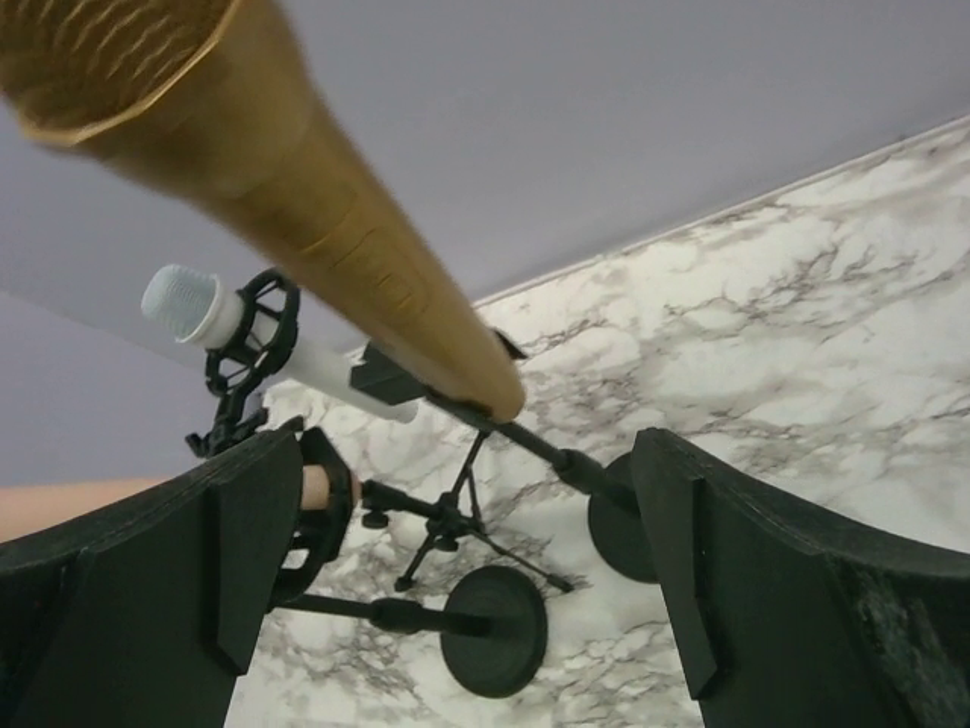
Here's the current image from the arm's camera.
Relative to the camera, is the white microphone at <190, 302> closer or farther than the gold microphone at <187, 94>?
Answer:
Farther.
Judging by the picture, is the gripper right of the white microphone at <190, 302> or left of it?
Answer:
Right.
Determine whether the gripper lies to the right or left of the gold microphone at <187, 94> in image coordinates.
Answer:
Right.
